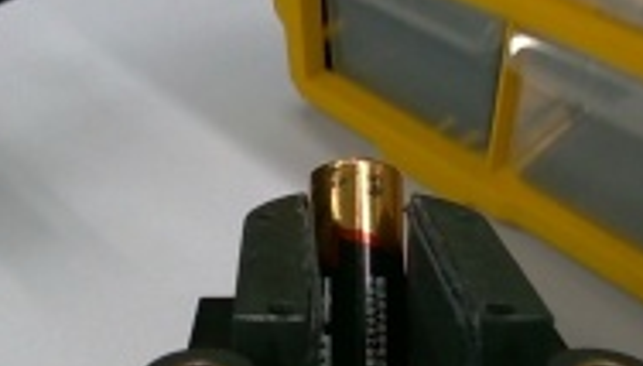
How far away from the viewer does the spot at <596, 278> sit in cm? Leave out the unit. 33.5
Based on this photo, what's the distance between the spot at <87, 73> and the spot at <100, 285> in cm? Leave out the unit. 18.6
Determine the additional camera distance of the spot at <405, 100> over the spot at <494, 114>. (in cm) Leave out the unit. 5.4
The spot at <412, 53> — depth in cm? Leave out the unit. 36.5
